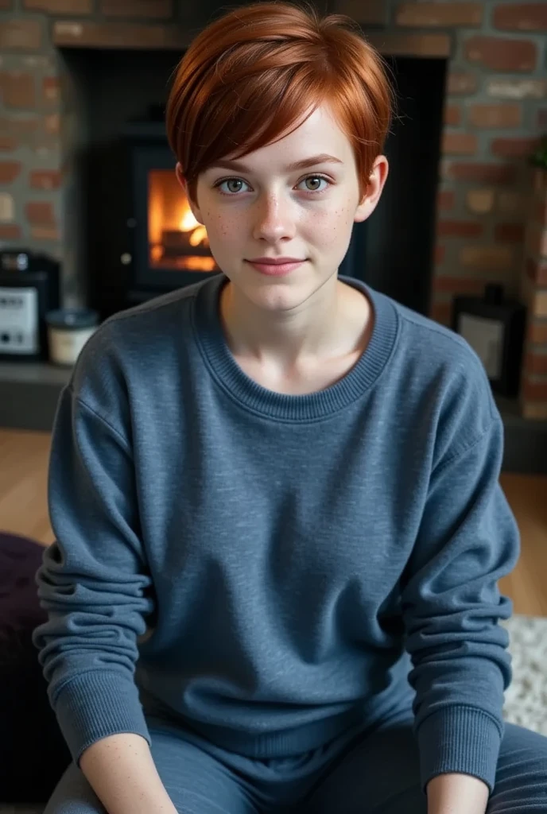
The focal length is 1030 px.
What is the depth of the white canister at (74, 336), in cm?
297.5
